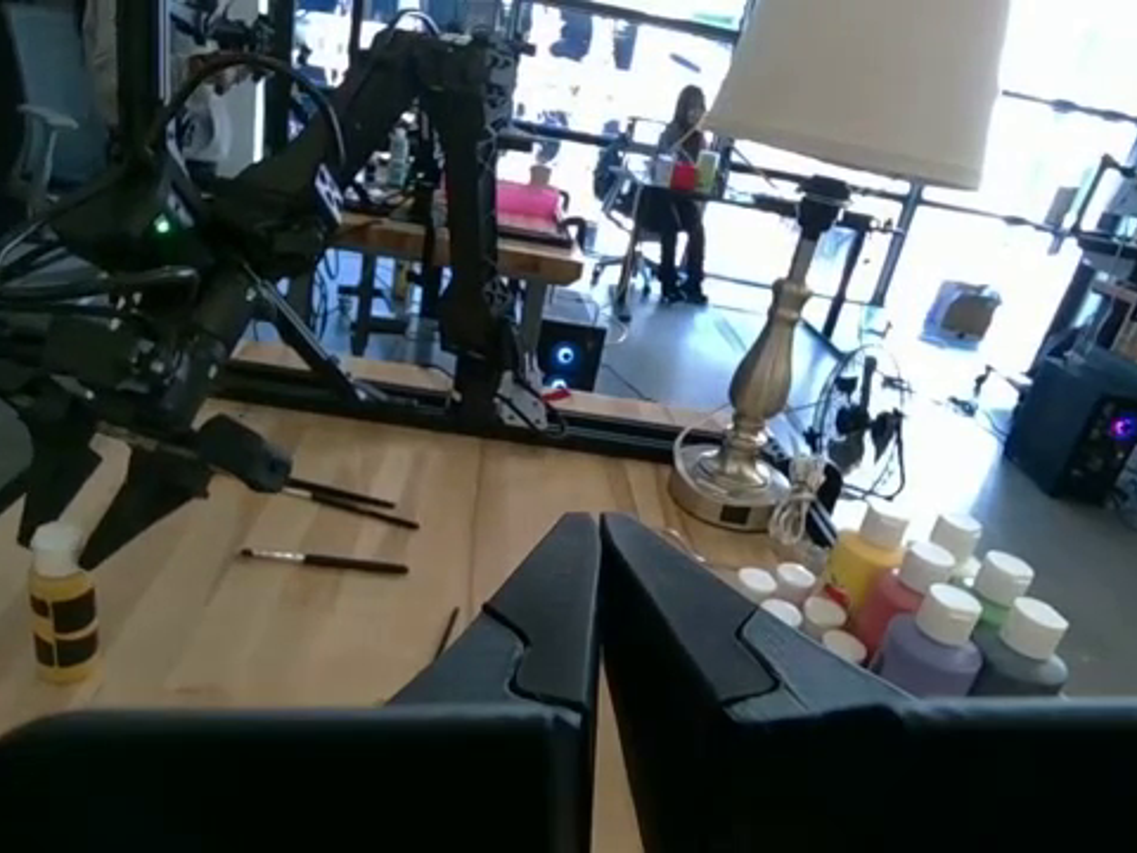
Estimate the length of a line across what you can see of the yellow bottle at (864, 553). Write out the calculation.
Real size ≈ 7.1 cm
Opposite edges: (827, 594), (900, 516)
Size in the image = √((900 - 827)² + (594 - 516)²) = 107 px
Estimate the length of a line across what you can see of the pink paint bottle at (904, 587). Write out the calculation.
Real size ≈ 7.6 cm
Opposite edges: (858, 638), (941, 548)
Size in the image = √((941 - 858)² + (638 - 548)²) = 122 px
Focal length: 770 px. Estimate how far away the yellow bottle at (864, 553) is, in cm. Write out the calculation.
Depth = focal length · real size / size in the image = 770 · 7.1 / 107 = 51.1 cm
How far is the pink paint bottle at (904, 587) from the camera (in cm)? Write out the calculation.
Depth = focal length · real size / size in the image = 770 · 7.6 / 122 = 48.0 cm
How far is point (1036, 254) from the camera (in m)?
4.257
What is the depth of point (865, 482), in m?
2.935
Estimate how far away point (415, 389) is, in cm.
90.6
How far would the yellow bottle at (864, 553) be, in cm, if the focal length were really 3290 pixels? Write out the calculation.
Depth = focal length · real size / size in the image = 3290 · 7.1 / 107 = 218.3 cm
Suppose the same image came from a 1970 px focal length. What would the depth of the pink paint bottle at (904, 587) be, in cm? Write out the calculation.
Depth = focal length · real size / size in the image = 1970 · 7.6 / 122 = 122.7 cm
